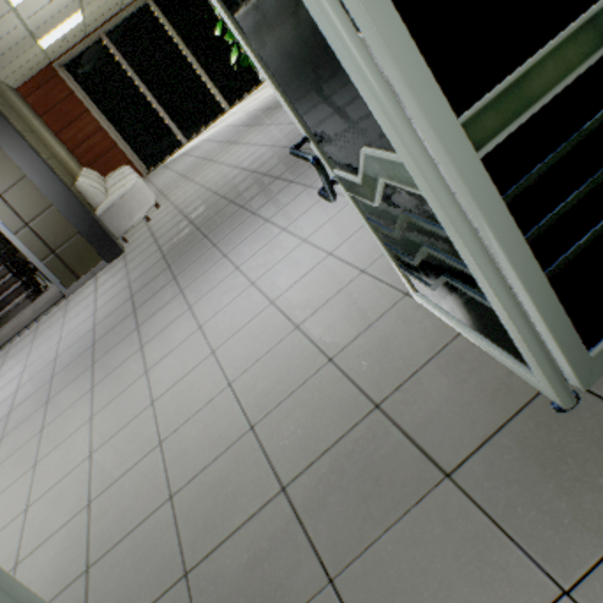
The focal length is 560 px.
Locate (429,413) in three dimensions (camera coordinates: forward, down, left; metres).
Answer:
(2.16, 0.41, -0.47)

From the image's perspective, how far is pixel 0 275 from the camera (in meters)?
9.85

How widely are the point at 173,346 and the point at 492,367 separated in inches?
102

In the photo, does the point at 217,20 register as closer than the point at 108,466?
No

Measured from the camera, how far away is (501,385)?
6.76 ft

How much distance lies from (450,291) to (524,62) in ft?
2.84

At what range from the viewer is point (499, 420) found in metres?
1.95

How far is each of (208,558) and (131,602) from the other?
0.39 metres

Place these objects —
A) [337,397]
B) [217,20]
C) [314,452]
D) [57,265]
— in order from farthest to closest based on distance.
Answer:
[217,20]
[57,265]
[337,397]
[314,452]

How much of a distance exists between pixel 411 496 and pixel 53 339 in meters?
5.60

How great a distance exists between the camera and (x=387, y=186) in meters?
1.85

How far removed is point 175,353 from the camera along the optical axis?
158 inches

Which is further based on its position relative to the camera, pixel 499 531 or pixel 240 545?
pixel 240 545

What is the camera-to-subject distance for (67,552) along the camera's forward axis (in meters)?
2.89

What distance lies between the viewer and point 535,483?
171 centimetres

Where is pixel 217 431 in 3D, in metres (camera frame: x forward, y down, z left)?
(2.92, 0.65, 0.43)

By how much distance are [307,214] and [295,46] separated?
2956 millimetres

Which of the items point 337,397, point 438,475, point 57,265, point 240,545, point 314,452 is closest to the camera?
point 438,475

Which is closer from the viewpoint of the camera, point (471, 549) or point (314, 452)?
point (471, 549)

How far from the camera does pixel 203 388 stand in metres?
3.36

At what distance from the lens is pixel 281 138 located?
295 inches

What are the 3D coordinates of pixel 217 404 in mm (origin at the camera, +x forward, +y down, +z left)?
(3125, 554, 464)

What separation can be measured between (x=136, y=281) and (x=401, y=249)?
453 cm
